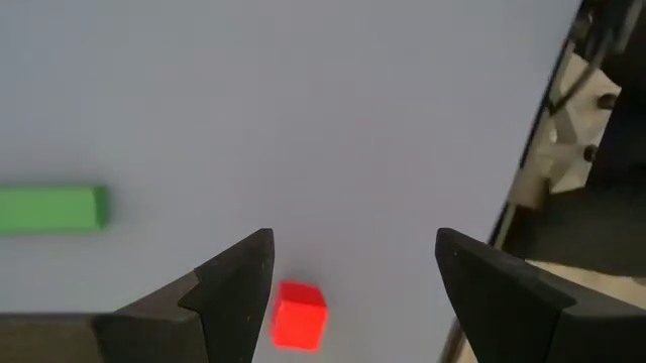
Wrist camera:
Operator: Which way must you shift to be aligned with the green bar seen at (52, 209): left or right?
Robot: left
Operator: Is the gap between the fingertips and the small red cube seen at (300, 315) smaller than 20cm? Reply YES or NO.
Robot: YES
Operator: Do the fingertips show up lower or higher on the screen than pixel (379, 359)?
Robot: higher
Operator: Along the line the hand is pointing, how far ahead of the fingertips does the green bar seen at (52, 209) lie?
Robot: 6.1cm
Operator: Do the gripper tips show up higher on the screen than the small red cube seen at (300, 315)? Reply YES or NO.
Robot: YES
